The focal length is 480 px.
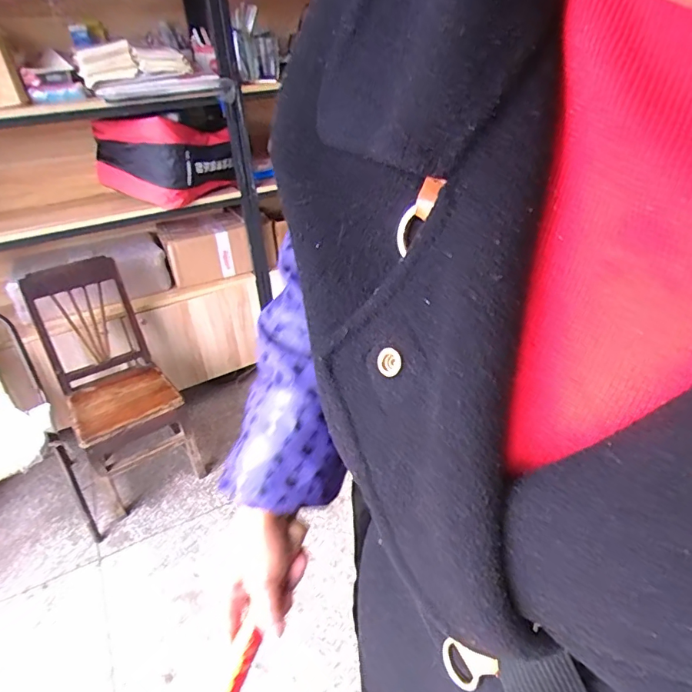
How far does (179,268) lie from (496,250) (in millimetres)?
1656

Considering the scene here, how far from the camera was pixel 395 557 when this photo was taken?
18.4cm

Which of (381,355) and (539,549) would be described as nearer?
(539,549)

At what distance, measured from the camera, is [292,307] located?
390mm

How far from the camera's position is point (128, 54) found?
1434 millimetres

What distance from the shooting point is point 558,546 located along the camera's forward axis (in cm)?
13.6

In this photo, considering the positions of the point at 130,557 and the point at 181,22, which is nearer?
the point at 130,557

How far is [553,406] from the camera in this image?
163mm

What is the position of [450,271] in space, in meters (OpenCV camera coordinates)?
(0.037, -0.027, 0.169)

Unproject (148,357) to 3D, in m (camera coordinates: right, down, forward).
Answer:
(-0.644, 0.036, 1.547)

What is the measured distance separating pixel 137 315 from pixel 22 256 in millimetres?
677

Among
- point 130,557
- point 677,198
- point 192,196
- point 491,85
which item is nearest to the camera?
point 677,198

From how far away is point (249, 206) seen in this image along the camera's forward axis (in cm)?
164.7

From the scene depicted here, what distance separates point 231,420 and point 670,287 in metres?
1.740

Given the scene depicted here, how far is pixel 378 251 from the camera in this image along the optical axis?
201 mm

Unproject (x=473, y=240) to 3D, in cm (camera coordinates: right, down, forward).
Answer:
(4.3, -3.6, 16.0)

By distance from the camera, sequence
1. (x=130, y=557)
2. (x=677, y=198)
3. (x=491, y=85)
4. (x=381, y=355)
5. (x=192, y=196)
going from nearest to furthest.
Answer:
(x=677, y=198)
(x=491, y=85)
(x=381, y=355)
(x=130, y=557)
(x=192, y=196)

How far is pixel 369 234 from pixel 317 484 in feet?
0.783

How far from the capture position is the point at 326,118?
0.206m

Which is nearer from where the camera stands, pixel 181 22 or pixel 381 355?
pixel 381 355

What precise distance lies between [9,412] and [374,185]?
1604mm

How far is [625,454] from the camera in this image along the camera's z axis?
4.88 inches

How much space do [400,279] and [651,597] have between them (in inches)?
4.90
